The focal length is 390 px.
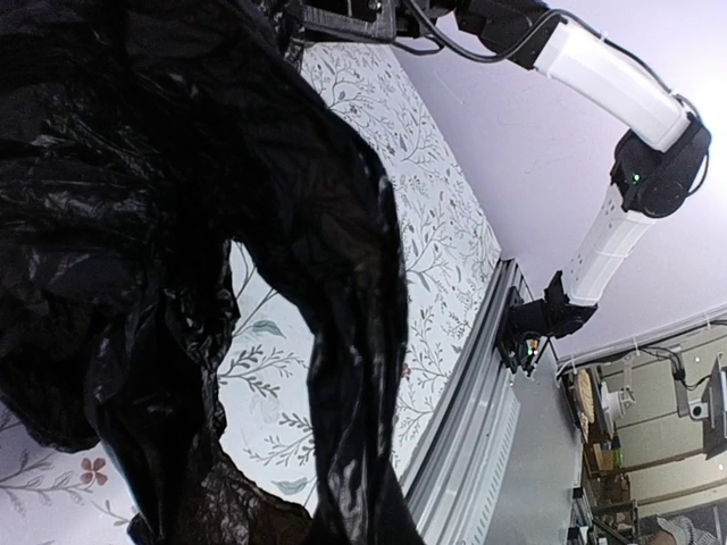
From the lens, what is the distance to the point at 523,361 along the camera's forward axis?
1.993 feet

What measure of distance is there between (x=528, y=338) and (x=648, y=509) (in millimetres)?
5333

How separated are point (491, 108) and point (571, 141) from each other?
174 millimetres

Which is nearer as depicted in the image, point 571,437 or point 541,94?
point 541,94

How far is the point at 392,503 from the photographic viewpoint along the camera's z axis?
6.6 cm

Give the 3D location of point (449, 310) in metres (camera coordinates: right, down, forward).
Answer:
(0.109, 0.053, 0.465)

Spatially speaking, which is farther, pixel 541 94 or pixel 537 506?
pixel 541 94

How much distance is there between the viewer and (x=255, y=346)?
236mm

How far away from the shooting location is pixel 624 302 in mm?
706

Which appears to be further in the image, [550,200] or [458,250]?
[550,200]

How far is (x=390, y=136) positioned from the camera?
509mm

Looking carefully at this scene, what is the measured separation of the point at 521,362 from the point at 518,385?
4.4cm

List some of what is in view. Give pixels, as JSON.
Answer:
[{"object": "bag", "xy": [172, 227]}]

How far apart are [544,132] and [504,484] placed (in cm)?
62.5

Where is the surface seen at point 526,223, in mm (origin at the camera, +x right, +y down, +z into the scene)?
(350, -93, 760)

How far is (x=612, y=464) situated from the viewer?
12.386 ft

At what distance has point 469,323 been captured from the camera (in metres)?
0.500

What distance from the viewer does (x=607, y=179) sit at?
2.113ft
